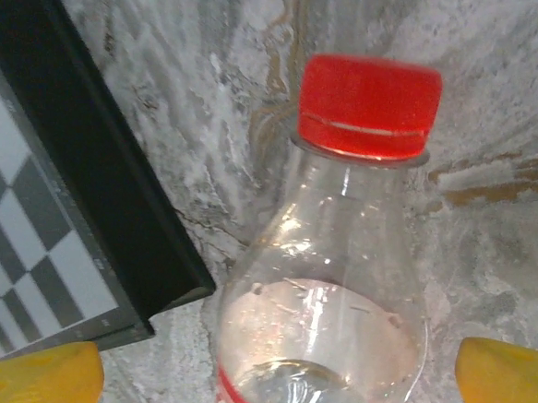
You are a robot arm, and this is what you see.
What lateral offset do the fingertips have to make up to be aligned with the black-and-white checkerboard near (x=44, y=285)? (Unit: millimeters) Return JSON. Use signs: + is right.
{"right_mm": -135}
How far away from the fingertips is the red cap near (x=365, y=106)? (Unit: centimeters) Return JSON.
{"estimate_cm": 6.7}
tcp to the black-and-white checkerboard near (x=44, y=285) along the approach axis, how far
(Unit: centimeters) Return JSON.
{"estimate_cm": 10.3}
